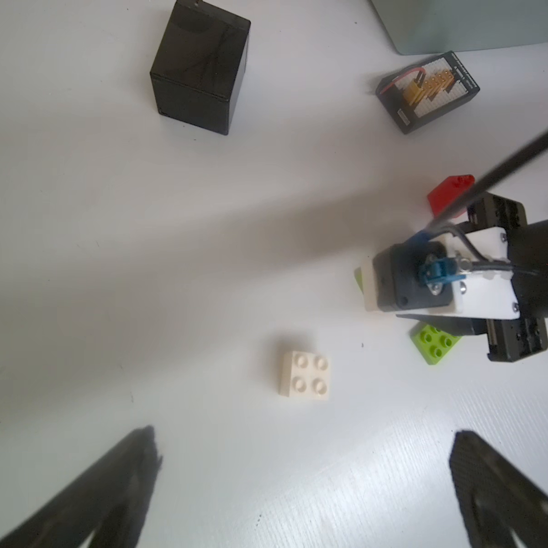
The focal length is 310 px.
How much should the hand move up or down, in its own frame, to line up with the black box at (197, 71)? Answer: Up: 4.5 inches.
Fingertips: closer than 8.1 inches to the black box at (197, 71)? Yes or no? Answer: No.
